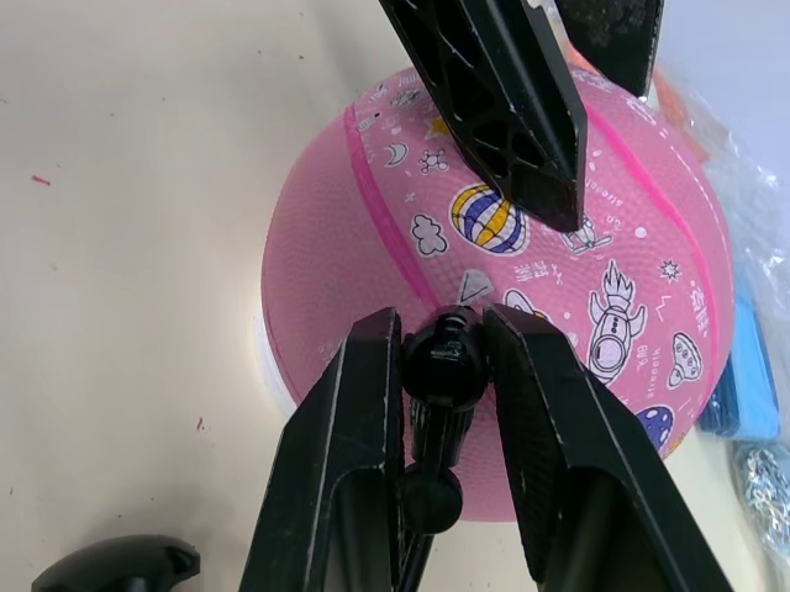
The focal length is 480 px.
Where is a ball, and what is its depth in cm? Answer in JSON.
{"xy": [385, 221], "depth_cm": 11.6}
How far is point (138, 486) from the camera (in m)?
0.176
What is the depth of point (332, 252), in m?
0.124
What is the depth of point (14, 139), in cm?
19.0
